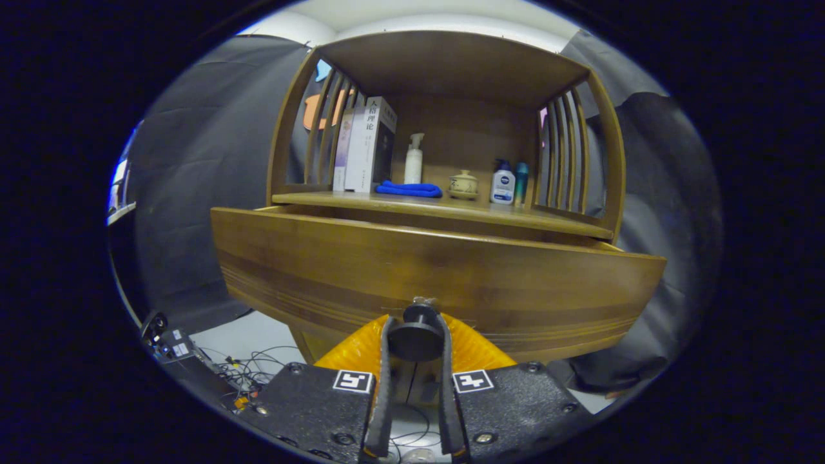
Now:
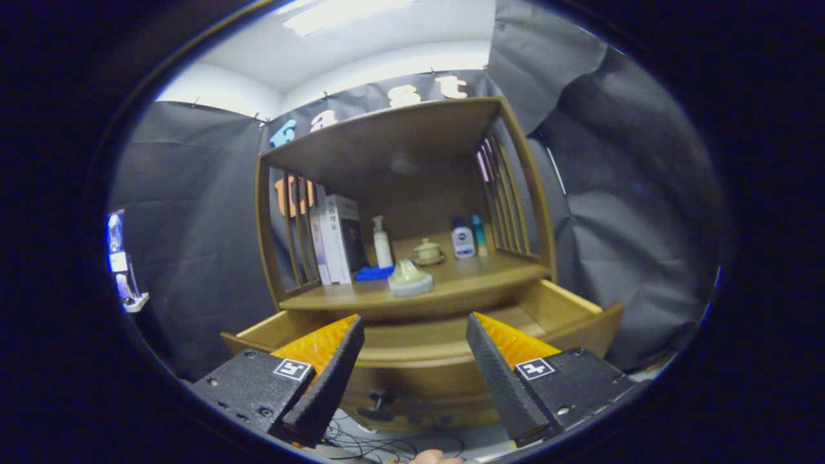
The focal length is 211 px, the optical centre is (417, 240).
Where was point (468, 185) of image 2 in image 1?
[524, 135]
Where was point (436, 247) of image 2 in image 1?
[475, 180]
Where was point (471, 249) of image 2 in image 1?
[510, 197]
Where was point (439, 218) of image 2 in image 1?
[484, 156]
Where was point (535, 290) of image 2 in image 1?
[586, 245]
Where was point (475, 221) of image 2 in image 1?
[522, 170]
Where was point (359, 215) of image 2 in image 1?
[396, 129]
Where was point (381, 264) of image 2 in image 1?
[408, 181]
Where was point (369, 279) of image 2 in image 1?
[391, 192]
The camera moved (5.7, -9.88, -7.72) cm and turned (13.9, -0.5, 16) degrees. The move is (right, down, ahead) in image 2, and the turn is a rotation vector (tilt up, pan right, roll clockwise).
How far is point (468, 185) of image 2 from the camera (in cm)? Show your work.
Match in image 1: (524, 135)
Lens distortion: too large to triangulate
Estimated depth ≈ 64.5 cm
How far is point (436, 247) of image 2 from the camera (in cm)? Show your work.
Match in image 1: (475, 180)
Lens distortion: too large to triangulate
Estimated depth ≈ 59.2 cm
